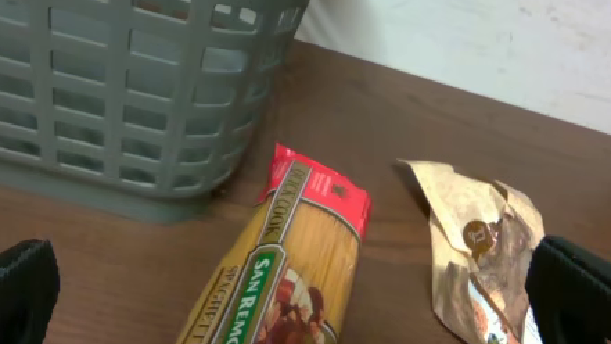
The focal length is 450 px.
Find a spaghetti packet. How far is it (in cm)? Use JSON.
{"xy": [266, 315], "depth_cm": 22.0}
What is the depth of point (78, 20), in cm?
20.3
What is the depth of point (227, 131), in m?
0.255
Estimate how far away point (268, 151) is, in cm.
40.3
